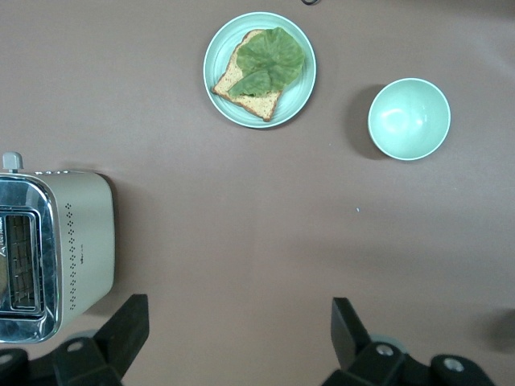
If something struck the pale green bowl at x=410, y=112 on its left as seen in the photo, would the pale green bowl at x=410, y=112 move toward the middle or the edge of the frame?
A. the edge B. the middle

A. the edge

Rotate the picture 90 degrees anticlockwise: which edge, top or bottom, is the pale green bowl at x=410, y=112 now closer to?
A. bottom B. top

B. top

